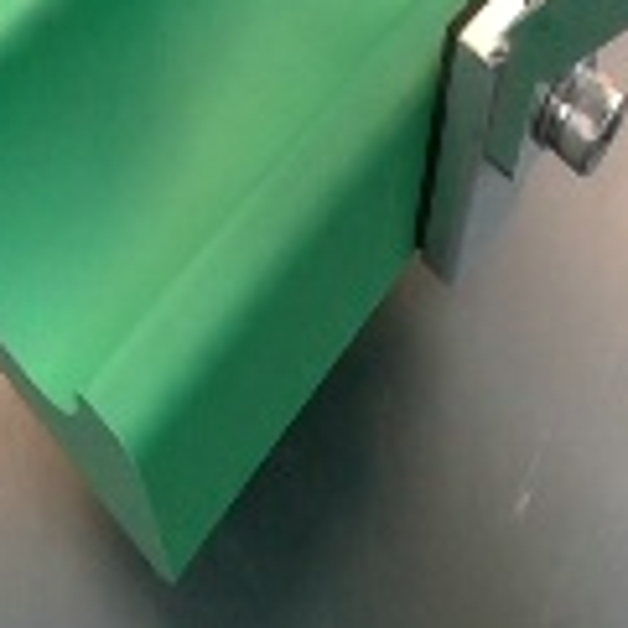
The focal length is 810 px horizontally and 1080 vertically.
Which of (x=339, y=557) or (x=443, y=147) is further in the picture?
(x=339, y=557)

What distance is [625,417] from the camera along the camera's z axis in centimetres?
16.2

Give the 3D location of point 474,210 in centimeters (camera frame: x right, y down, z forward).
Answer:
(2.6, -1.3, 13.2)

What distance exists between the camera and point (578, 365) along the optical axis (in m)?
0.17

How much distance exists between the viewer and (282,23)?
148 mm

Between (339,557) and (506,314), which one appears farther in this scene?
(506,314)

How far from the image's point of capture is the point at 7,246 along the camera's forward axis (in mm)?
126

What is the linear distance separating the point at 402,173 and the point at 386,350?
4.8cm

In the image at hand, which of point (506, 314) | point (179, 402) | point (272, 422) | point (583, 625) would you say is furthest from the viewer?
point (506, 314)

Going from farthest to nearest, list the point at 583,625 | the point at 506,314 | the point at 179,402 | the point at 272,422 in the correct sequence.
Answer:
the point at 506,314 → the point at 583,625 → the point at 272,422 → the point at 179,402

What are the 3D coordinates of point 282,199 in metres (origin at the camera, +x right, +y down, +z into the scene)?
(-0.004, -0.012, 0.109)

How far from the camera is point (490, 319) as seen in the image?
0.563 feet

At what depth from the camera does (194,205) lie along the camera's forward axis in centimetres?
13.5

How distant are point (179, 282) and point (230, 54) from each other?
2.03 inches

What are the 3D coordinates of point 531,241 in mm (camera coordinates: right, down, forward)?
(48, -12, 180)

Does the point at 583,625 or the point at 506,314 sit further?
the point at 506,314

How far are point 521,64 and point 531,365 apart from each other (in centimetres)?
6.7

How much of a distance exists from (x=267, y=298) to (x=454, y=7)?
4.7cm

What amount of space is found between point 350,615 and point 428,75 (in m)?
0.07

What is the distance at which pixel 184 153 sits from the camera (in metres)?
0.14

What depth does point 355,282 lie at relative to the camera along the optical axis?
0.422ft

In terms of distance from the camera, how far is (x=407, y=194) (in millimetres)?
130
